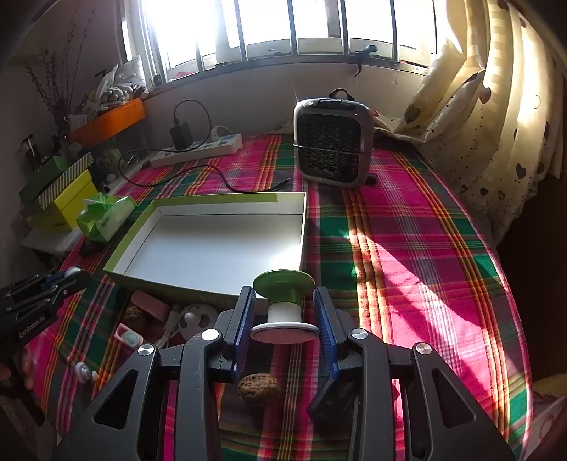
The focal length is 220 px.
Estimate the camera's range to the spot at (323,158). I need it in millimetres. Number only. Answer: 297
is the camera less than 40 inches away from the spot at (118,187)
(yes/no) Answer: yes
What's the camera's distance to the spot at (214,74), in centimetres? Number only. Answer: 47
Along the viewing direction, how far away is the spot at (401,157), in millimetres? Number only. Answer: 400
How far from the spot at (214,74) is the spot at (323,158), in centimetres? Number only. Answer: 47
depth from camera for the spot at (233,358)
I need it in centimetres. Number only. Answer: 7
